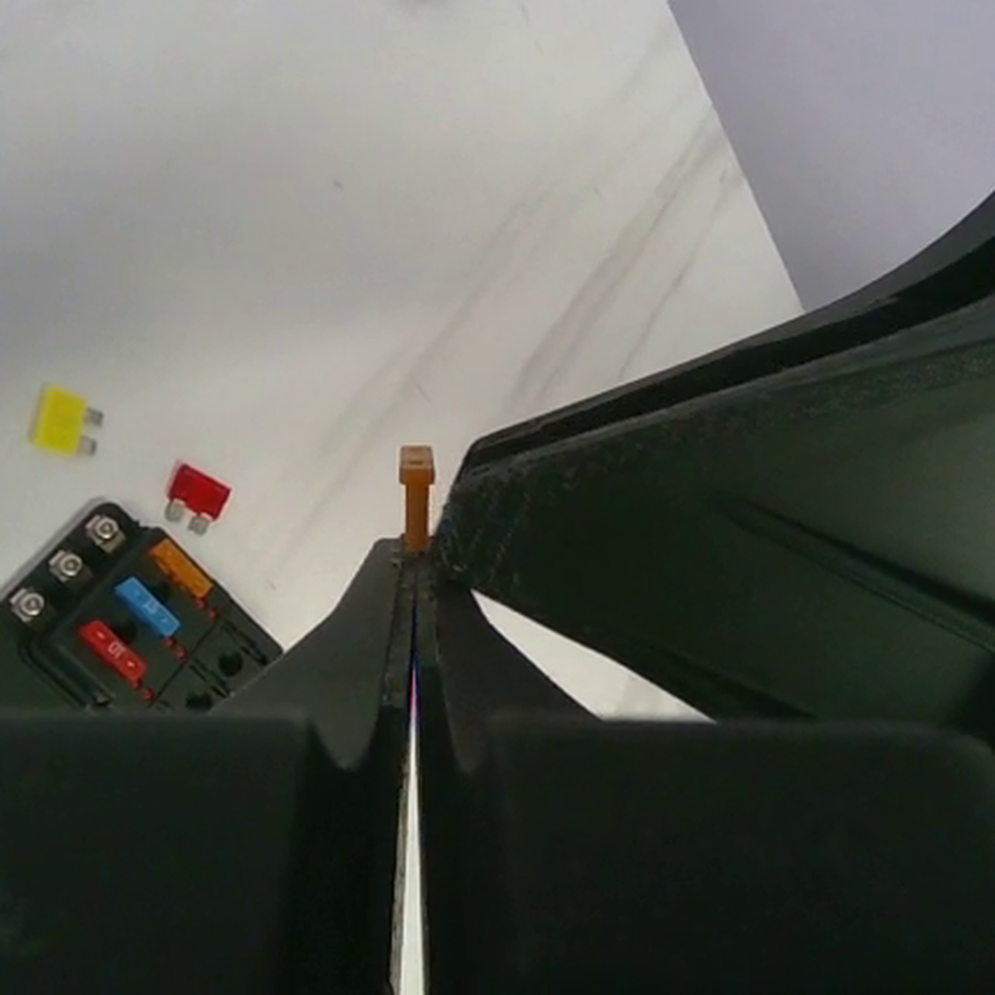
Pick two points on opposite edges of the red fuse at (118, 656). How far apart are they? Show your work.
Real size ≈ 2.1 cm
Edges: (85, 624), (142, 678)
Size in the image = √((142 − 85)² + (678 − 624)²) = 79 px
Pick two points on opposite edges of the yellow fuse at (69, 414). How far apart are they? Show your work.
Real size ≈ 1.8 cm
Edges: (60, 450), (75, 395)
Size in the image = √((75 − 60)² + (450 − 395)²) = 57 px
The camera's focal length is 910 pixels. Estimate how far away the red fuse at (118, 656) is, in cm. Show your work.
Distance = focal length × real size / size in the image = 910 × 2.1 / 79 = 24.2 cm
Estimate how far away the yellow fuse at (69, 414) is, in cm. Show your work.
Distance = focal length × real size / size in the image = 910 × 1.8 / 57 = 28.7 cm
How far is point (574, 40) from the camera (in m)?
0.53
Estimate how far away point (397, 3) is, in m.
0.43
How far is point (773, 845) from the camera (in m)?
0.03
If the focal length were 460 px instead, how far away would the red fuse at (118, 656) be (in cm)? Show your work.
Distance = focal length × real size / size in the image = 460 × 2.1 / 79 = 12.2 cm
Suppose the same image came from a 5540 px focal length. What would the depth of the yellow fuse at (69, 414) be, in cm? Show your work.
Distance = focal length × real size / size in the image = 5540 × 1.8 / 57 = 174.9 cm
